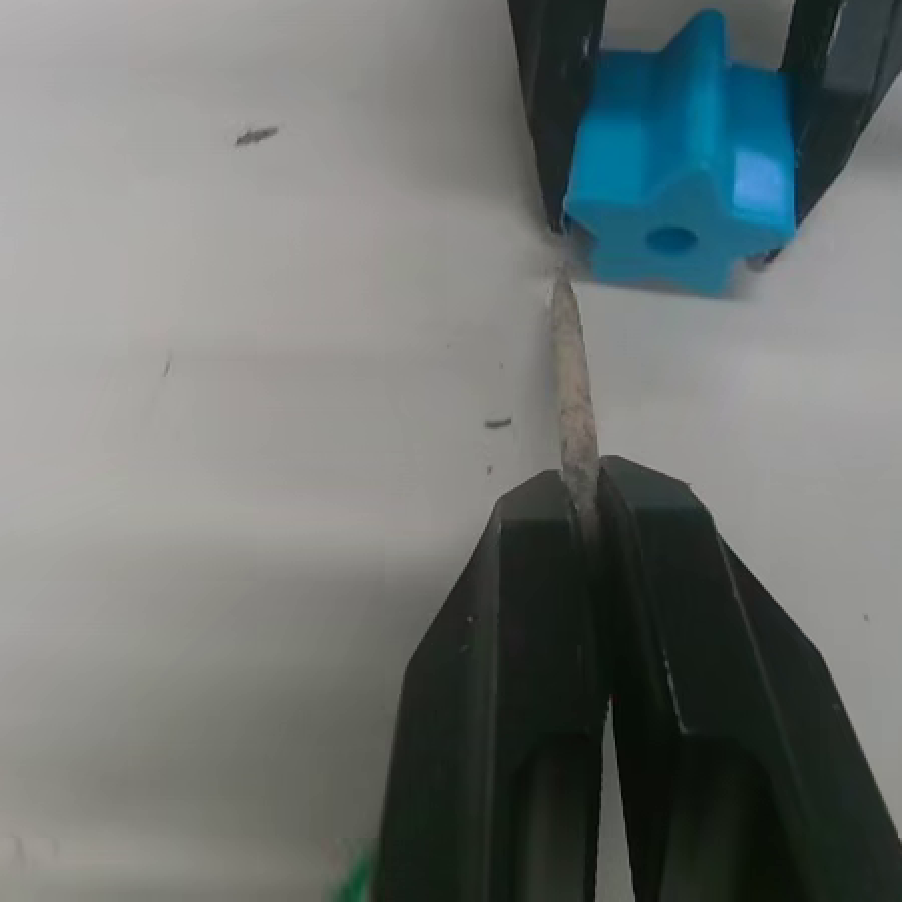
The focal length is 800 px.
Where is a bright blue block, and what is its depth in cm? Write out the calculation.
Position in the image: (680, 191)
Opposite edges: (675, 37), (682, 286)
Apparent span = √((682 − 675)² + (286 − 37)²) = 249 px
True span ≈ 3.7 cm
Depth = focal length × true span ÷ apparent span = 800 × 3.7 ÷ 249 = 11.9 cm
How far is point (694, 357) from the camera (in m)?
0.128
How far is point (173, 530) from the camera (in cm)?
11.8
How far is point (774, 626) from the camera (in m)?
0.067
